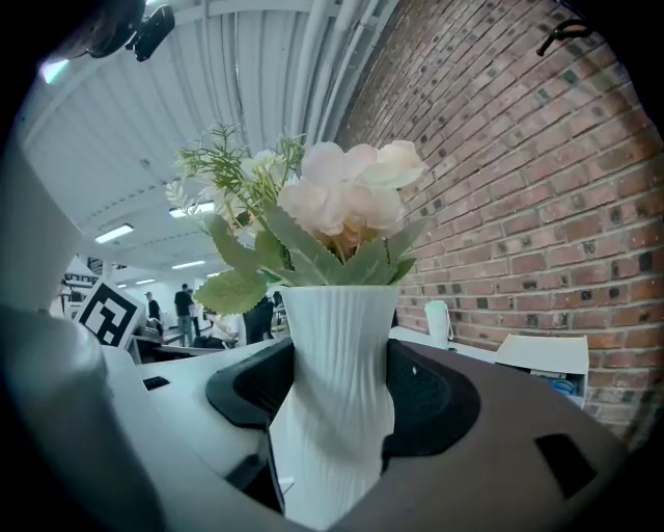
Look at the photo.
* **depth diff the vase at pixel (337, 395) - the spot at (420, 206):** -56.9 cm.
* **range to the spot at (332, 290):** 6.9 cm.
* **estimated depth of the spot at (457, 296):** 52.6 cm.
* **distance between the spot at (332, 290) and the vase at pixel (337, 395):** 5.9 cm.
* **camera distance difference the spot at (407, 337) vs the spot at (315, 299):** 65.8 cm.
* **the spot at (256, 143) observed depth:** 152.9 cm.
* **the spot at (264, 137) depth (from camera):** 147.9 cm.
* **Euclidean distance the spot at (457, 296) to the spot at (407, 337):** 34.0 cm.
